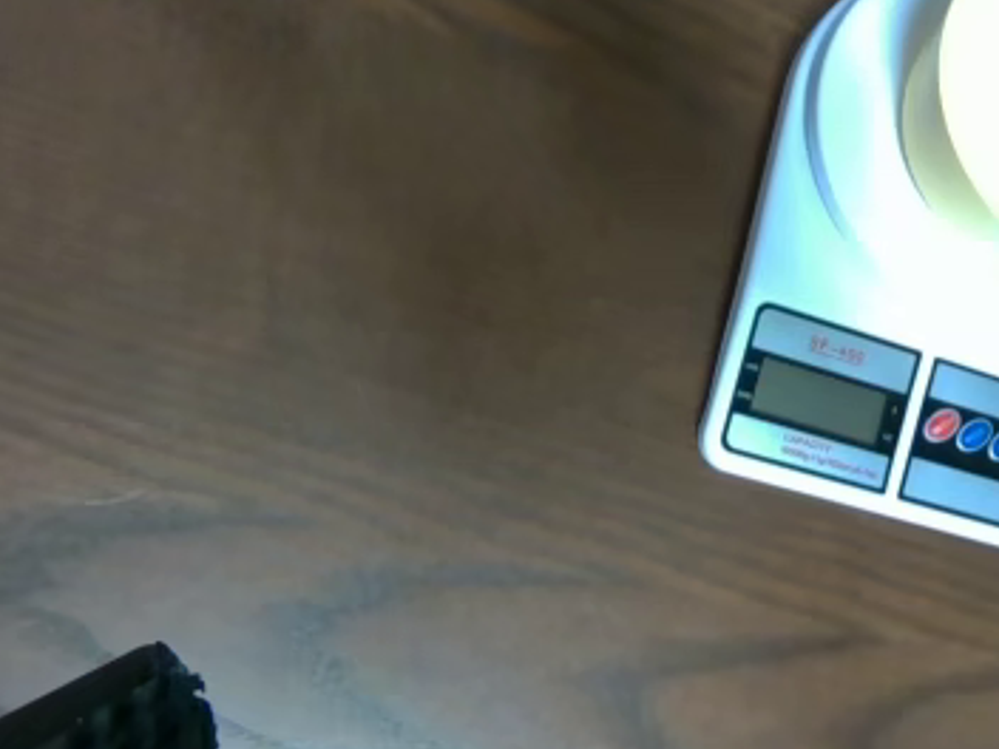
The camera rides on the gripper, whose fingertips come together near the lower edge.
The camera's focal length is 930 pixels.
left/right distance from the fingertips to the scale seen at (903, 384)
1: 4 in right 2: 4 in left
1: 4 in right
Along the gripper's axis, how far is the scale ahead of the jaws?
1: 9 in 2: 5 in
1: 9 in
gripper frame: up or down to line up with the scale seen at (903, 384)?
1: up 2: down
2: down
